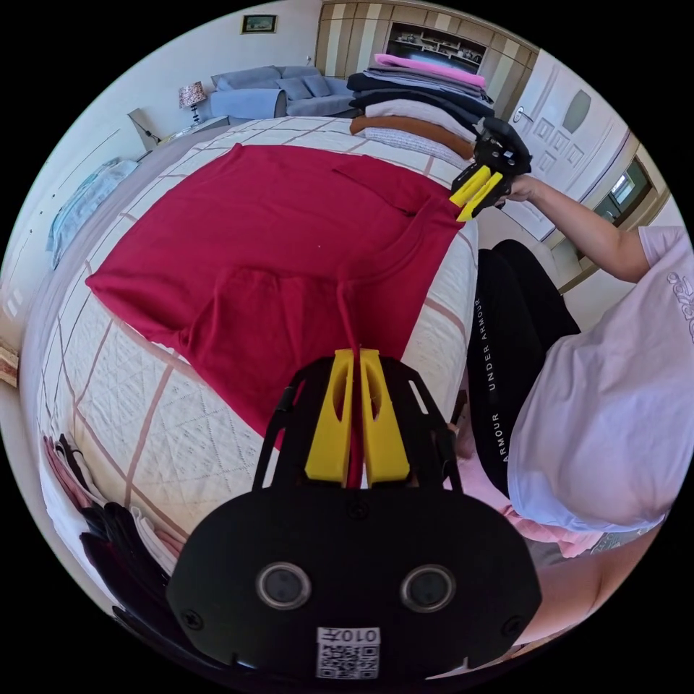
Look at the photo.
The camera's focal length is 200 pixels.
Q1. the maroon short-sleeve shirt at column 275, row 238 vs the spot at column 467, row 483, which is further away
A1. Probably the spot at column 467, row 483.

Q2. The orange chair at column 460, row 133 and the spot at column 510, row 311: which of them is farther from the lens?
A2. There isn't an orange chair in this view.

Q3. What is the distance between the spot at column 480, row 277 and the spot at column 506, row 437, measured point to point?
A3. Looks like 34.6cm.

